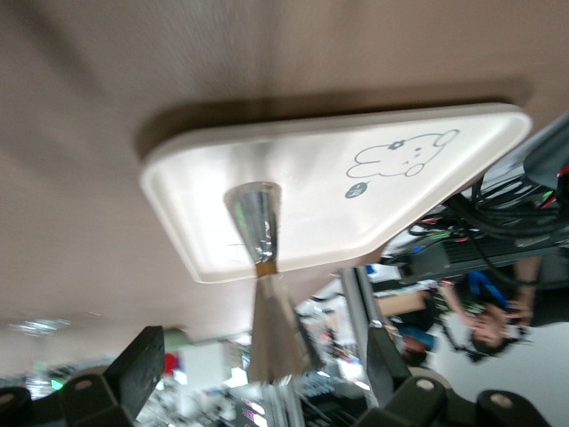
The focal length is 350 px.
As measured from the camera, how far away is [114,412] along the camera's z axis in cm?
8.6

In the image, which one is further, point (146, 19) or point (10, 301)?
point (10, 301)

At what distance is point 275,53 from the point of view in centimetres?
12.9

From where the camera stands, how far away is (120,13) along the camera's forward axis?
102 millimetres

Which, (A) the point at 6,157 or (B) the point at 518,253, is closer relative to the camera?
(A) the point at 6,157

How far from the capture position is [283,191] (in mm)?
244

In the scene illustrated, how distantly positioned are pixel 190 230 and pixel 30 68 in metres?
0.174

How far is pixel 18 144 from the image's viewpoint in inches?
5.72

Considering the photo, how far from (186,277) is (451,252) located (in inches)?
14.50

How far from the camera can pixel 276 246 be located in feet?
0.734

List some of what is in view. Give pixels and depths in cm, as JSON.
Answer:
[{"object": "bottle", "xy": [260, 234], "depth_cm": 21.9}, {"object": "cream tray", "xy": [310, 178], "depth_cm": 23.2}]

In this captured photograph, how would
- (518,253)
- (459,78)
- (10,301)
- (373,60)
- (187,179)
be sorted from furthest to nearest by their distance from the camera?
(518,253)
(10,301)
(187,179)
(459,78)
(373,60)

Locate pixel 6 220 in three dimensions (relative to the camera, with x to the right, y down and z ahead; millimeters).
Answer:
(-167, 2, 203)

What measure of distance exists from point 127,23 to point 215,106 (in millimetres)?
49

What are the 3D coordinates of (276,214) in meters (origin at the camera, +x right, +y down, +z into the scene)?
(-0.008, -0.002, 0.232)

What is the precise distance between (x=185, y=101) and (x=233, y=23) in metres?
0.041

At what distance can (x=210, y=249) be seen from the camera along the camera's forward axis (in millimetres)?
335

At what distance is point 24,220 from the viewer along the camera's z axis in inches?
8.18
